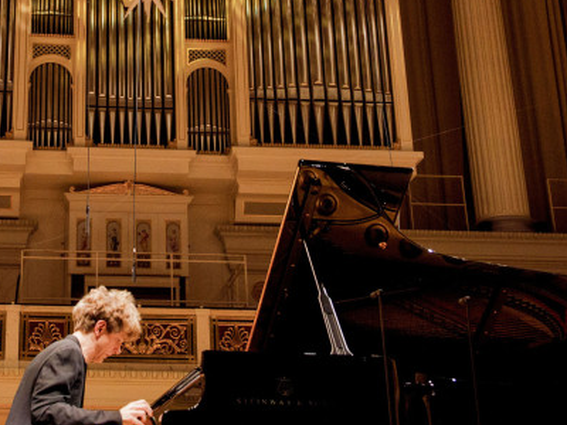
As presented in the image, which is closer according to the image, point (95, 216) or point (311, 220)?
point (311, 220)

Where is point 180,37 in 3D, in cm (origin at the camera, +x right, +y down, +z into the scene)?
(-88, -150, 1038)

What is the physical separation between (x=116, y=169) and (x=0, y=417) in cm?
222

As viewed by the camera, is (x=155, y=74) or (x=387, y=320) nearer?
(x=387, y=320)

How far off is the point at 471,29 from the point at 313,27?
2141 millimetres

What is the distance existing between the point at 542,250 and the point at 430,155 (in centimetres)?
193

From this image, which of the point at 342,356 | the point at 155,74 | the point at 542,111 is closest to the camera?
the point at 342,356

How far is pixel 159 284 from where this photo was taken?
10302 millimetres

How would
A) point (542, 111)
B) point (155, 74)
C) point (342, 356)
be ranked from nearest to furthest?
point (342, 356) < point (155, 74) < point (542, 111)

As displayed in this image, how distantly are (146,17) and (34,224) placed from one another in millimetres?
2034

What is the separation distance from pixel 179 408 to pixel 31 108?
6520 millimetres

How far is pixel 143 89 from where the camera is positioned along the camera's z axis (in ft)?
33.3

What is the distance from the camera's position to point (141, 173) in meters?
9.98

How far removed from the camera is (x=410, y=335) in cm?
445

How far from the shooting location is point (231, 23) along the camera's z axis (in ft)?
34.5

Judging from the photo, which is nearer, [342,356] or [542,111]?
[342,356]

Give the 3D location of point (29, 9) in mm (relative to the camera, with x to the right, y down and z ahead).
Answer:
(-2157, -1733, 10131)

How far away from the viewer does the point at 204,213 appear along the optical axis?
34.8ft

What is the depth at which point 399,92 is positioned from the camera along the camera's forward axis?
10566mm

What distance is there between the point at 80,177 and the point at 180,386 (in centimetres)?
610

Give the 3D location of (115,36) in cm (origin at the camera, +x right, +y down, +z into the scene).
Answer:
(-143, -151, 1029)

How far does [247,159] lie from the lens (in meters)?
10.0

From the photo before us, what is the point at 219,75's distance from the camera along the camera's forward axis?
10469 millimetres
